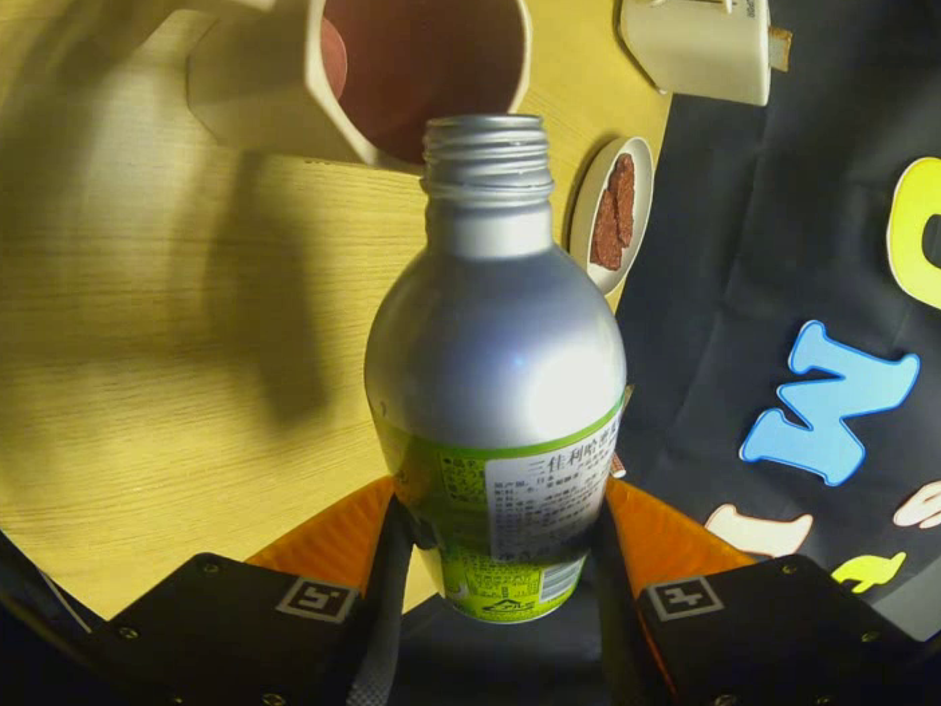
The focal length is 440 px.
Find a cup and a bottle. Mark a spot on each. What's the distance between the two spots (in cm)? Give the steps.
Cup: at (369, 47), depth ≈ 17.8 cm
Bottle: at (496, 369), depth ≈ 8.0 cm
Offset in the image plane ≈ 17.7 cm
Depth offset = 17.8 − 8.0 = 9.8 cm
Total distance = √(offset in the image plane² + depth offset²) = √(17.7² + 9.8²) = 20.2 cm
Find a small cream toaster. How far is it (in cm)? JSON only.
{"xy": [700, 34], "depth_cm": 33.6}
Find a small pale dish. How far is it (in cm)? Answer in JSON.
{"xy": [613, 210], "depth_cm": 50.4}
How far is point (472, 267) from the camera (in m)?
0.086
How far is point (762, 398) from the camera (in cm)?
65.3
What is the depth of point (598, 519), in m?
0.118
